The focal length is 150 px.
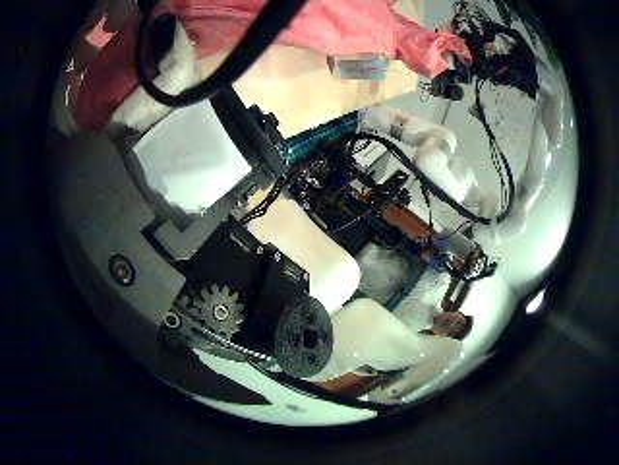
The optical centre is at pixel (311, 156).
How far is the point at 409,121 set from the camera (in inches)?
15.22

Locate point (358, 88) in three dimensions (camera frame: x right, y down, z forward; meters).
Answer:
(0.127, -0.187, 0.364)

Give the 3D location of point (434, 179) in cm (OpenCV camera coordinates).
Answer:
(32.0, 5.8, 30.9)

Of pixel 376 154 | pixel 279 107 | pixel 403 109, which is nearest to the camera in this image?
pixel 279 107

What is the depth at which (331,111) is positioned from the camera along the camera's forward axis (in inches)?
13.77

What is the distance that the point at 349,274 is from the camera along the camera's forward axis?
13.2cm

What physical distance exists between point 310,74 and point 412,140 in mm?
348

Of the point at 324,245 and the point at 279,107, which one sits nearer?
the point at 324,245

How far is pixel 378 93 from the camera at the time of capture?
430mm

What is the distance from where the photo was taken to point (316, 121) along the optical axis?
338 mm

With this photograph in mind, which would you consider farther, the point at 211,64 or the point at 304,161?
the point at 304,161

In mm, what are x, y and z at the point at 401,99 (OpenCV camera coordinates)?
(761, -486, 1073)

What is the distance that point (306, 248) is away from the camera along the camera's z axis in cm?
15.1

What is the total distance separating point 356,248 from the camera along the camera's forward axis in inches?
24.39

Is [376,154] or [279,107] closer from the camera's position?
[279,107]

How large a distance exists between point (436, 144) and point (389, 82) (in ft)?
0.88

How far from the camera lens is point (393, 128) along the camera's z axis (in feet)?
1.38

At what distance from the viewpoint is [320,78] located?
0.923 feet

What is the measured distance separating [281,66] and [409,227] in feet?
5.75

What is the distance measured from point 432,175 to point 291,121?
0.38 metres

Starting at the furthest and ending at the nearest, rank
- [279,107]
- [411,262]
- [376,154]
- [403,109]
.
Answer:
[376,154] → [403,109] → [411,262] → [279,107]

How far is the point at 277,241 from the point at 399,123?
0.45 metres

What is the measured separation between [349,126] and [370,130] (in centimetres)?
9.3
